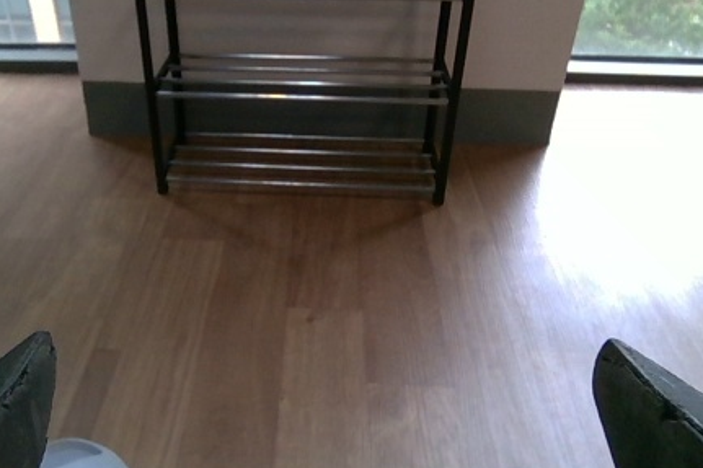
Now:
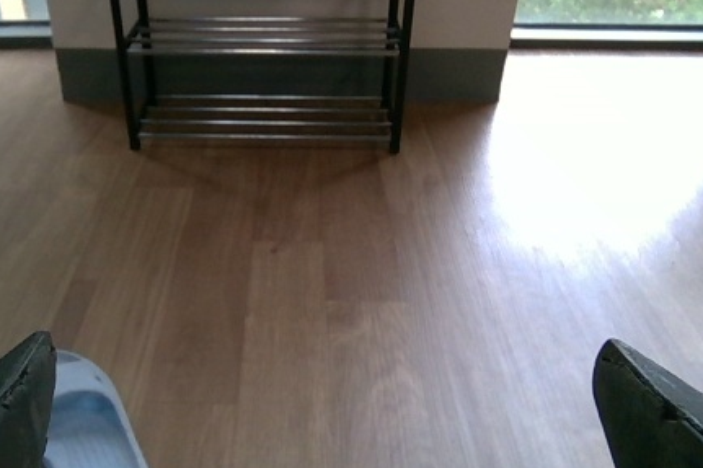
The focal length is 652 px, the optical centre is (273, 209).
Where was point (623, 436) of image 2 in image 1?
on the gripper
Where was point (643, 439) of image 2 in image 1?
on the gripper
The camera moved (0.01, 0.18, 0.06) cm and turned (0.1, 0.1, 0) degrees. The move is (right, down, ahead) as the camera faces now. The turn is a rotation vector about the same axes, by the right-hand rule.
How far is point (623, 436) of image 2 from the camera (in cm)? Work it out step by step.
Same point in image 1: it moves with the camera, so can't triangulate
Depth by eye ≈ 9.1 cm
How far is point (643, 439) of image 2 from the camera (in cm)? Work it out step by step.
Same point in image 1: it moves with the camera, so can't triangulate
Depth by eye ≈ 8.7 cm
